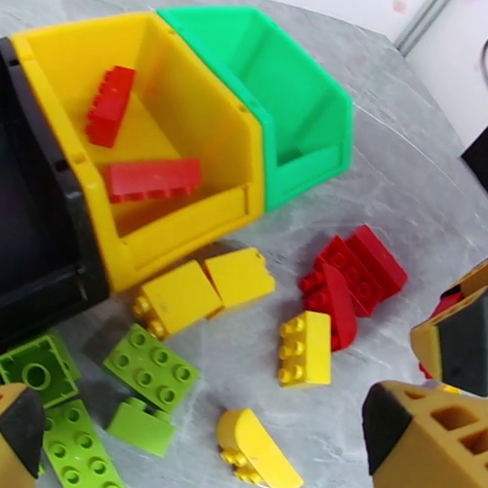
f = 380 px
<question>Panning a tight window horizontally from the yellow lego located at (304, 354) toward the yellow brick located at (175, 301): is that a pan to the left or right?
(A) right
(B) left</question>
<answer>(B)</answer>
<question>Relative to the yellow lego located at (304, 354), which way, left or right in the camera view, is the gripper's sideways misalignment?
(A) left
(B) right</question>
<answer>(A)</answer>
